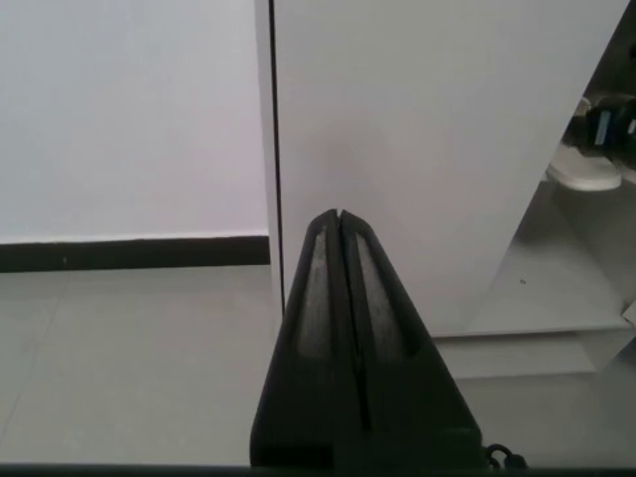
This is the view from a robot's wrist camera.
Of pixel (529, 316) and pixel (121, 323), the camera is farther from pixel (121, 323).
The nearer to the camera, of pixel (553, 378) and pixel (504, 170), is pixel (504, 170).
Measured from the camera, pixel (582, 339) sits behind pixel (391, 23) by 30.0 cm.
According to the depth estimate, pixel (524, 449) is 44.1 cm from the camera.
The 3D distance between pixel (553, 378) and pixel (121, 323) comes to 50.6 cm.
